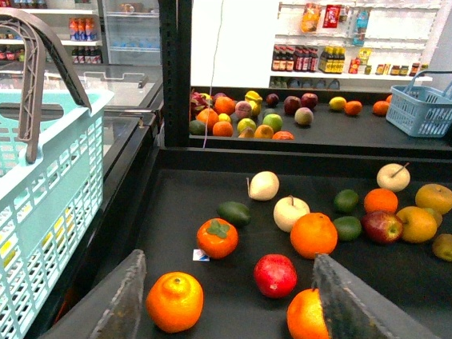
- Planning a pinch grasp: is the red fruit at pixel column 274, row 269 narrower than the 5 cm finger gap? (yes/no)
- no
